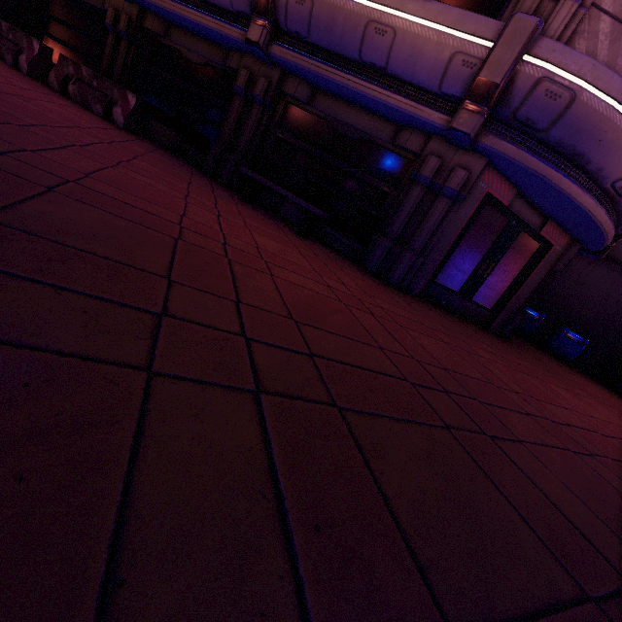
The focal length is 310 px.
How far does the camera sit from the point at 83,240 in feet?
5.91

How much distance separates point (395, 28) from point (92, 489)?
742 centimetres

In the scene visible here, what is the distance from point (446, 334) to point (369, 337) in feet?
8.40

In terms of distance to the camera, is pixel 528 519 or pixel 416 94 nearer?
pixel 528 519

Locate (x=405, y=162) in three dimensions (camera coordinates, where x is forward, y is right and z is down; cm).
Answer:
(685, 209, -327)

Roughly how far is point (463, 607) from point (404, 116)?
23.2ft

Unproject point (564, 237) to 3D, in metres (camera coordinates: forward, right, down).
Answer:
(7.62, 6.21, -1.80)

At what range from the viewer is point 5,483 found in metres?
0.68

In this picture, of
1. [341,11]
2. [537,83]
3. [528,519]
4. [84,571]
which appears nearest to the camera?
[84,571]

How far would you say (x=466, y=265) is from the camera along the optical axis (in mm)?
7309

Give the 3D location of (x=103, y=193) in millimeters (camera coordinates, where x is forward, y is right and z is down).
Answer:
(2715, -1811, -1022)

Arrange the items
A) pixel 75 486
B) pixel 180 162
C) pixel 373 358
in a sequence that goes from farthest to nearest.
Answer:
1. pixel 180 162
2. pixel 373 358
3. pixel 75 486

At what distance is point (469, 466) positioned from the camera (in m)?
1.71

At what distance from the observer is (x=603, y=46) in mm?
5332

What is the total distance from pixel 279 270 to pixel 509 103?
501cm

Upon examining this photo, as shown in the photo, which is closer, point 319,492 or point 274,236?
point 319,492

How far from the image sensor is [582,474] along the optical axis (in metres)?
2.43

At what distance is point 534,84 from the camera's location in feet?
16.0

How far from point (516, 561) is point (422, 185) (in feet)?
21.0

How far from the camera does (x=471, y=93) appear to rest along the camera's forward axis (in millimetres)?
5188

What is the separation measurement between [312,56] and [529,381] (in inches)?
292

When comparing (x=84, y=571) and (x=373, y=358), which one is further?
(x=373, y=358)

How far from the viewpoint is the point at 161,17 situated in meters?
8.38
